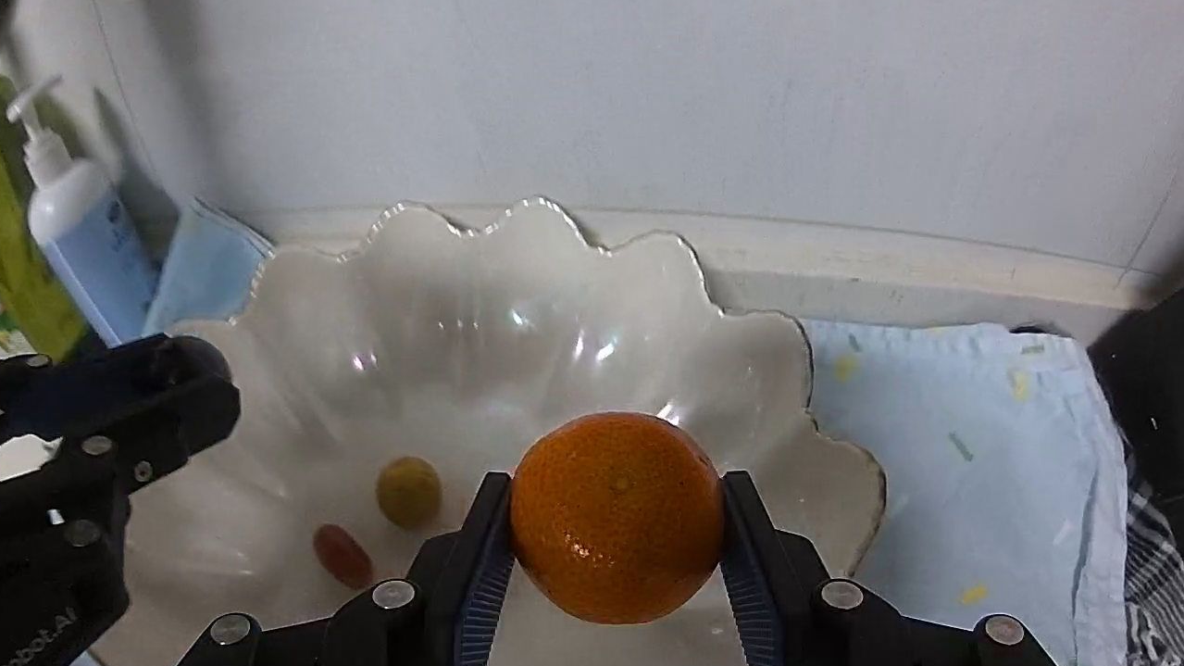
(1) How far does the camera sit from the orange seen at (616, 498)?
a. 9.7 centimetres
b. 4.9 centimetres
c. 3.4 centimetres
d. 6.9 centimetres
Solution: a.
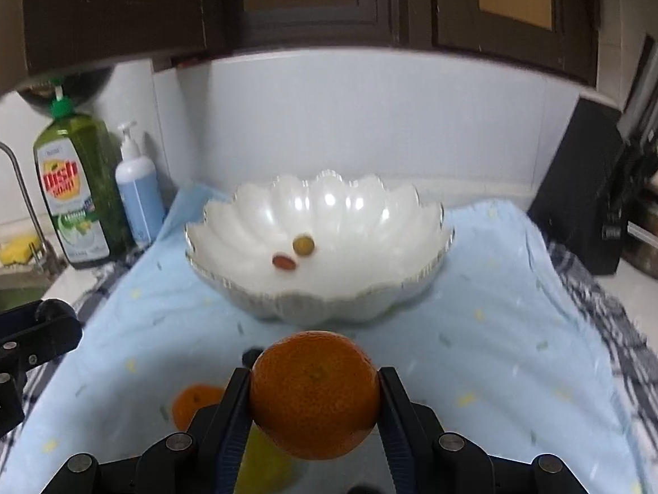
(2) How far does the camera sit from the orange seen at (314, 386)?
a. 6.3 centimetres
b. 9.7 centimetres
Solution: b.
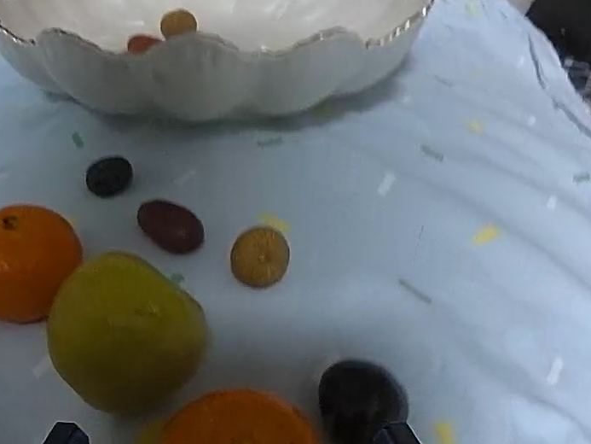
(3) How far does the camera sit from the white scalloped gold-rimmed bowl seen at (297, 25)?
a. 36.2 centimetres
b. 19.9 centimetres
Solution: a.
